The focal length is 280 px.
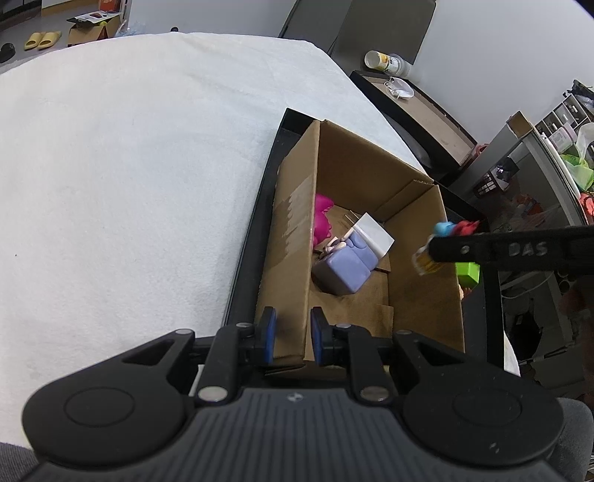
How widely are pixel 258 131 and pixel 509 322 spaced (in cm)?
92.4

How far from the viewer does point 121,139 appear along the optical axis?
251mm

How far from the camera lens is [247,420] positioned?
0.161 feet

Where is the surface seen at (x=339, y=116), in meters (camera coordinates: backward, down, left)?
(-0.432, -0.226, -0.078)

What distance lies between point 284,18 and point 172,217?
1.640m

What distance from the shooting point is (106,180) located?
0.225 m

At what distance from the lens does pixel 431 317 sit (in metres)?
0.225

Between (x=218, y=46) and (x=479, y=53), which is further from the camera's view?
(x=479, y=53)

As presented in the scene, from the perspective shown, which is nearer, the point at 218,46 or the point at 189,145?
the point at 189,145

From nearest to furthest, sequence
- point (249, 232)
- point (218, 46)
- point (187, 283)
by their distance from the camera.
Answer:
point (187, 283) → point (249, 232) → point (218, 46)

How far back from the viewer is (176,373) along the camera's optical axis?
0.068 meters

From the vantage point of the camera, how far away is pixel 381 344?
3.59 inches

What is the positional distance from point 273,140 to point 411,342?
315 millimetres

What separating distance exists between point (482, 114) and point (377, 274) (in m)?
0.818

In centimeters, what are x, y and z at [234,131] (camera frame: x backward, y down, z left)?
(-32.1, -14.8, 7.5)

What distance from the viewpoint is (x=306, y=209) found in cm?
17.8

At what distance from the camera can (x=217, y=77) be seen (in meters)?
0.362

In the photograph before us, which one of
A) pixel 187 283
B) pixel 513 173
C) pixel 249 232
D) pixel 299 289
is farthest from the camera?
pixel 513 173

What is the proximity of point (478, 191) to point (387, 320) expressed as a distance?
1.807ft

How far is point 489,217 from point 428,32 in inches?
28.38

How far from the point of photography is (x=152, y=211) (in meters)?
0.234

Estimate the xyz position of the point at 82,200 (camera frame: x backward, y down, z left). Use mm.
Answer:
(-206, -46, 204)

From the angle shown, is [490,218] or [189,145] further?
[490,218]
